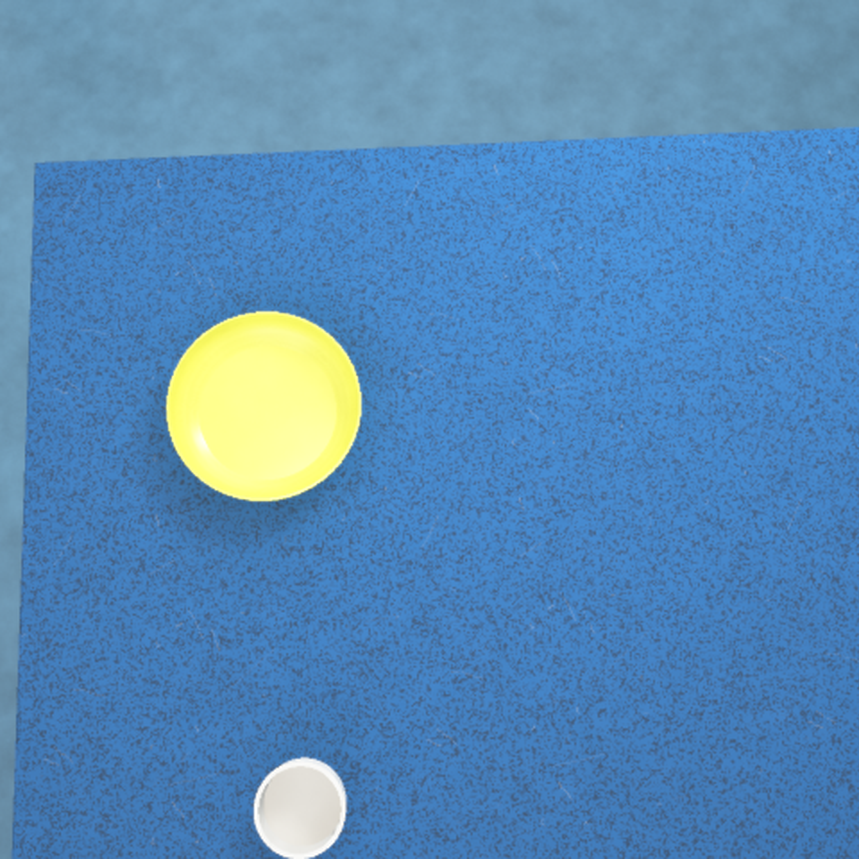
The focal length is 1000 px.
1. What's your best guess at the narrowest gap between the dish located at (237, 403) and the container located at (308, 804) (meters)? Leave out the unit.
0.177
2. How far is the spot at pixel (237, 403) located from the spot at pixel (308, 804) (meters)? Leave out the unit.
0.287
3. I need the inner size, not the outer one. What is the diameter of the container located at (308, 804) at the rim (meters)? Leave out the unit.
0.055
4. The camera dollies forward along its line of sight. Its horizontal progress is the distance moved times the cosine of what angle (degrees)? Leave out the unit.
77
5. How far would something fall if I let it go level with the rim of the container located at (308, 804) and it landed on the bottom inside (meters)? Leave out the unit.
0.026
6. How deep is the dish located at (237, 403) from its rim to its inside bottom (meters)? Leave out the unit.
0.023
